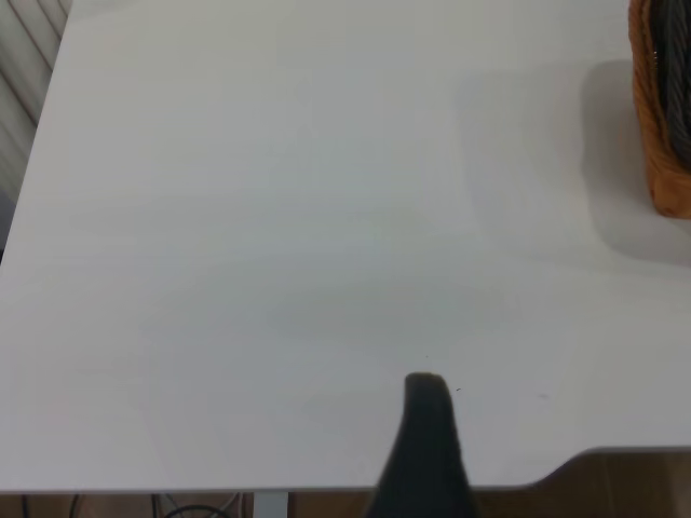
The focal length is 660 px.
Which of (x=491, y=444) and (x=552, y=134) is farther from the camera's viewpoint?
(x=552, y=134)

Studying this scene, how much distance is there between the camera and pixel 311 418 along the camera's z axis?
0.486 metres

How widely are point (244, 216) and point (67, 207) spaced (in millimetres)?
155

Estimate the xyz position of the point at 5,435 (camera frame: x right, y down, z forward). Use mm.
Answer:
(-255, 124, 490)

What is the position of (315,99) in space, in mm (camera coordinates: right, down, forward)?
(-35, -157, 621)

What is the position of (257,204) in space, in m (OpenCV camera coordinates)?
(-0.083, -0.054, 0.572)

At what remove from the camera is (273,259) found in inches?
21.51

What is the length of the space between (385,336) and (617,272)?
0.190m

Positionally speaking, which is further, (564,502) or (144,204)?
(564,502)

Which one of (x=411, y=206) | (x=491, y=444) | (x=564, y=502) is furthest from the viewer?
(x=564, y=502)

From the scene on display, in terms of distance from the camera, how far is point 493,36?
64.6 cm

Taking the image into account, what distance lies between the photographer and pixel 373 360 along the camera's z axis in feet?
1.651

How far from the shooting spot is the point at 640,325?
506 mm

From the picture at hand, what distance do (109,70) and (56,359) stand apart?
29.5 cm

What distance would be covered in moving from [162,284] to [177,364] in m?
0.071

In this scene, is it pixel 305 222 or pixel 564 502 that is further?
pixel 564 502

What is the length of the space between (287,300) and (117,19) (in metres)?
0.368

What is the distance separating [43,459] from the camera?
1.578 ft

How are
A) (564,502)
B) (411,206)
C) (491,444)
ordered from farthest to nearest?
(564,502)
(411,206)
(491,444)

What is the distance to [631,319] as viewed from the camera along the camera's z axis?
50.8cm

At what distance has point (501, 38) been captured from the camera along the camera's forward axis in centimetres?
64.4

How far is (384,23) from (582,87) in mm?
201

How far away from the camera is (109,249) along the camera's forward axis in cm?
55.8
